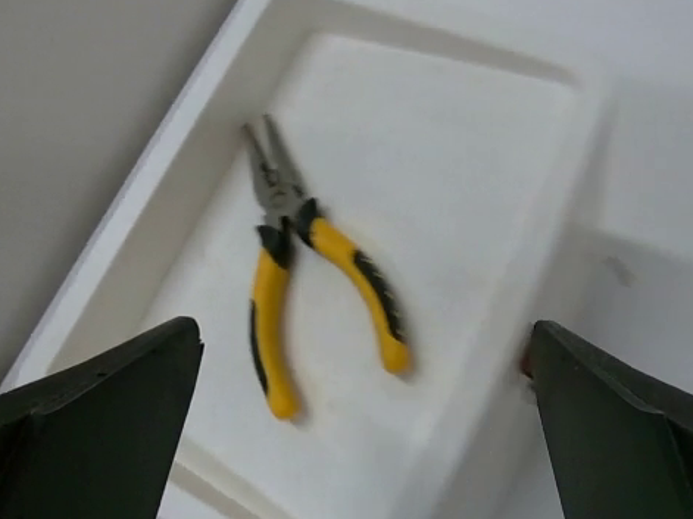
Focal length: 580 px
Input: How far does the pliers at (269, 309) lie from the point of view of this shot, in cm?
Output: About 27.0 cm.
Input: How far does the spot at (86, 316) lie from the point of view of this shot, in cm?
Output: About 28.1 cm.
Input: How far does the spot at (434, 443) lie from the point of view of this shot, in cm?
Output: About 22.9 cm.
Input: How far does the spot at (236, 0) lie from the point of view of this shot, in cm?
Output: About 76.6 cm.
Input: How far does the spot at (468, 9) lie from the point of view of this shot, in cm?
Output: About 60.7 cm.
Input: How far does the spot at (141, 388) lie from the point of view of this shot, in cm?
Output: About 11.8 cm.
